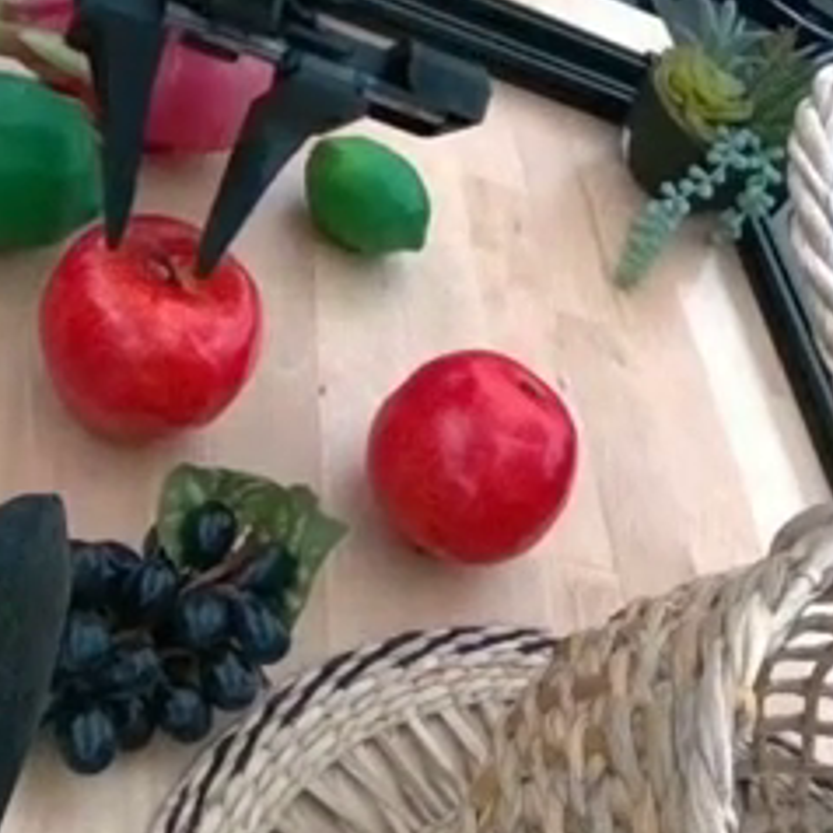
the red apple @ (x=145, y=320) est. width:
7.6 centimeters.
